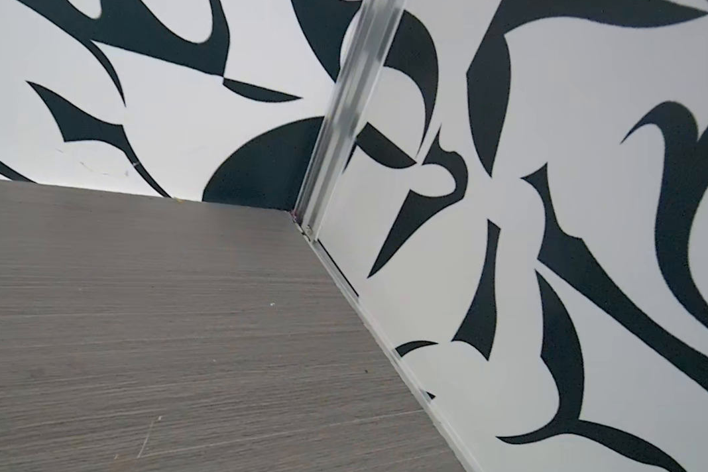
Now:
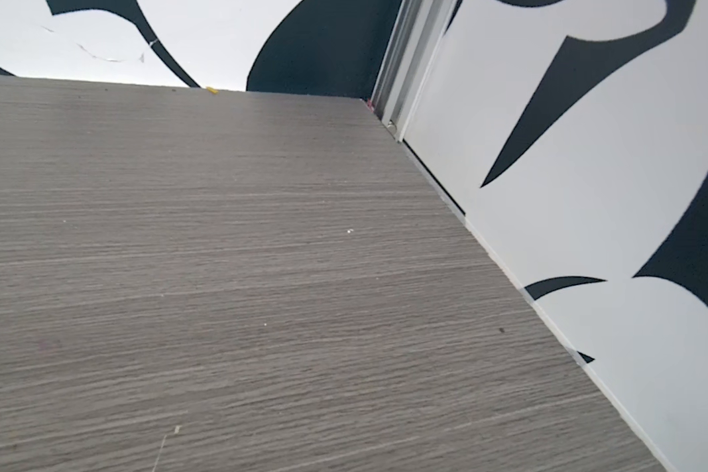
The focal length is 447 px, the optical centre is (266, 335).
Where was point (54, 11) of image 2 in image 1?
[65, 139]
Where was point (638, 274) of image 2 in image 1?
[453, 339]
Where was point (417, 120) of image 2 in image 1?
[326, 227]
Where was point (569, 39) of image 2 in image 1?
[411, 192]
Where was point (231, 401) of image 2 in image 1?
[192, 404]
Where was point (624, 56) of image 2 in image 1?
[437, 207]
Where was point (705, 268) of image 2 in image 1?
[483, 336]
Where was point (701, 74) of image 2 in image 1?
[471, 224]
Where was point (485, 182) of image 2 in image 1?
[369, 275]
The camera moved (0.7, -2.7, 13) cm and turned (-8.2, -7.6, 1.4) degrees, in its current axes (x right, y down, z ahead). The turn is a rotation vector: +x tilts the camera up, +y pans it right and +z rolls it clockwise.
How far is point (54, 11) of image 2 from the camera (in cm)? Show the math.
In image 1: (65, 139)
Lens distortion: small, but non-square pixels can throw off triangulation
Estimated depth ≈ 34.9 cm
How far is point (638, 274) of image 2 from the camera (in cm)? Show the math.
In image 1: (453, 339)
Lens distortion: small
With the camera's turn undone = (453, 339) rotated by (8.2, 7.6, -1.4) degrees = (529, 267)
Parallax in x = 529 - 638 = -109 px
Pixels from centre = 529 - 266 = 263 px
Depth = (focal length * move right - pixels from centre * move ahead) / parallax = (447 * 0.7 - 263 * 13) / (-109) = (312.9 - 3419) / (-109) = -3106.1 / (-109) = 28.5 cm
